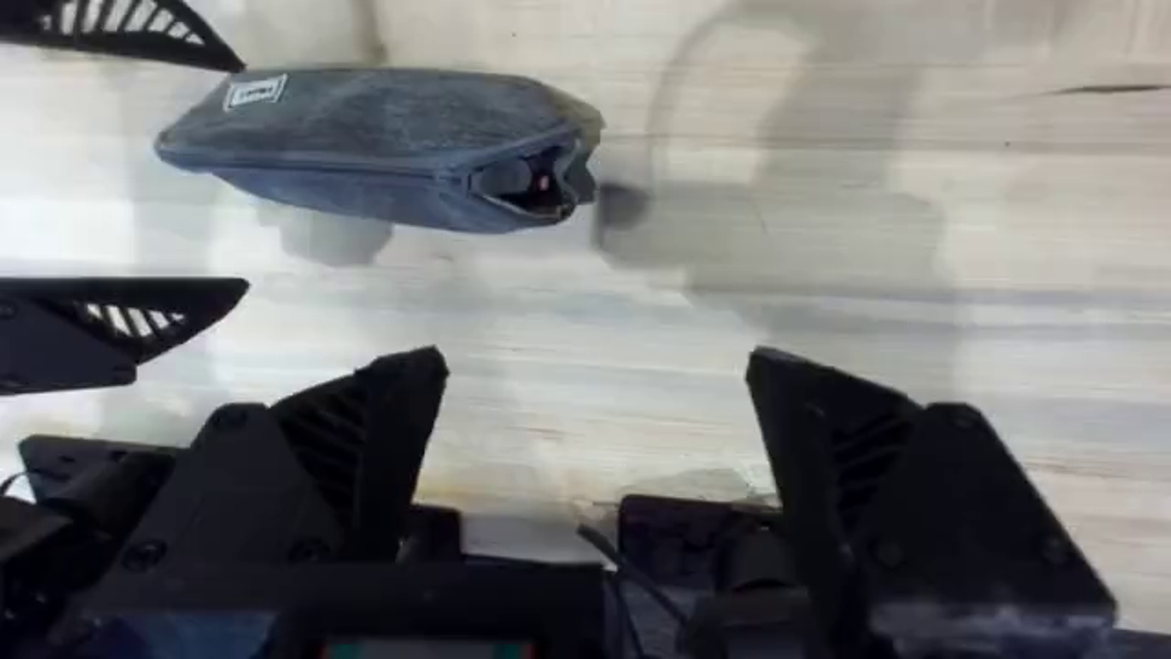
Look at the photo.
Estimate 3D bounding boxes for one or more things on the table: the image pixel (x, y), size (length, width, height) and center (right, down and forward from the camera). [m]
gray pencil case: [452, 151], [0.219, 0.076, 0.096], [-0.110, -0.105, 0.373] m

